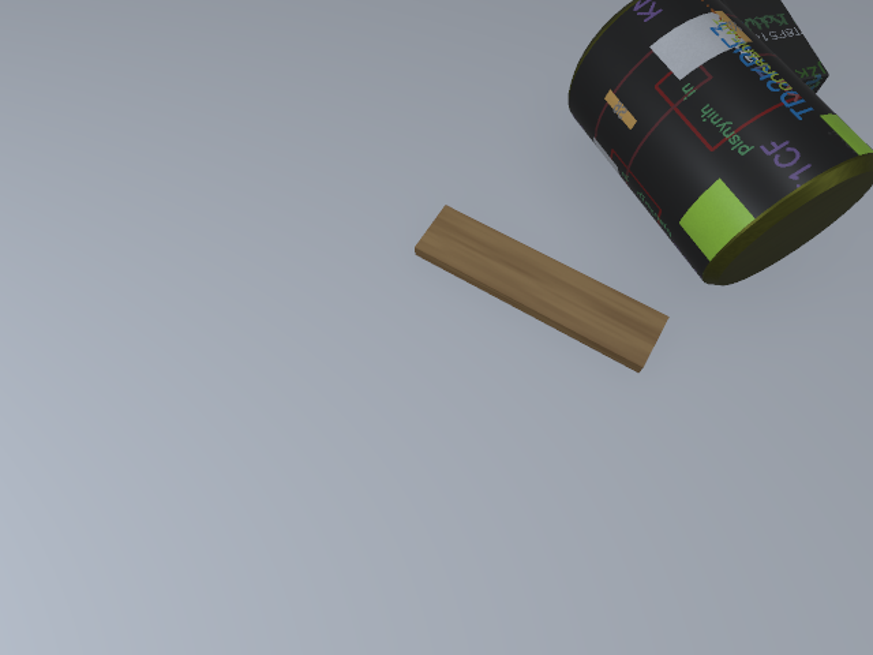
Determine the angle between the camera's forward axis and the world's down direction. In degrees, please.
~24°.

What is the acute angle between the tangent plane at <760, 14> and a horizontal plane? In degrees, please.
~0°.

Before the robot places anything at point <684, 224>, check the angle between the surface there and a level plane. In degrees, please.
~88°.

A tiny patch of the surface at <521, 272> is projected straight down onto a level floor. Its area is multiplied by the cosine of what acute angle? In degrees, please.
~0°.

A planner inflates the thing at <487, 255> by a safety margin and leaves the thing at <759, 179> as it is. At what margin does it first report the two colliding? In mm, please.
~20 millimeters.

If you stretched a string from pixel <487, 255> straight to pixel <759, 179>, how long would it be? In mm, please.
~110 millimeters.

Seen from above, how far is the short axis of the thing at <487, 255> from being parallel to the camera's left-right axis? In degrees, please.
~56°.

